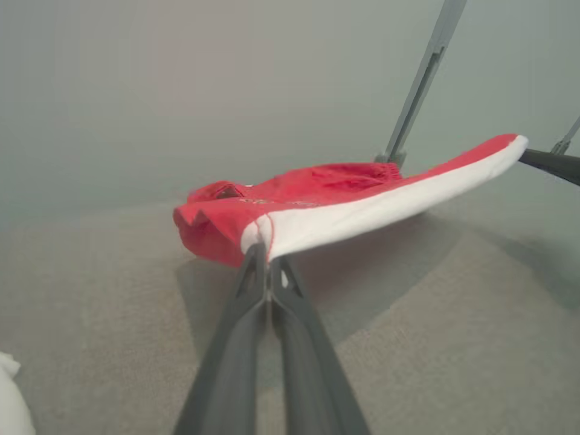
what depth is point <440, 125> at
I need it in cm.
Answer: 86 cm.
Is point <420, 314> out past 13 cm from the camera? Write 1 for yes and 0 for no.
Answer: 1
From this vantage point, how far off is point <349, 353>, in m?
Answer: 0.22 m.
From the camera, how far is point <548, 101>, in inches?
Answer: 40 in.
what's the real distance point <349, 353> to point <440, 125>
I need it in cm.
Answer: 83 cm.
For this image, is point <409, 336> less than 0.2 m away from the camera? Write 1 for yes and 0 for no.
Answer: 0
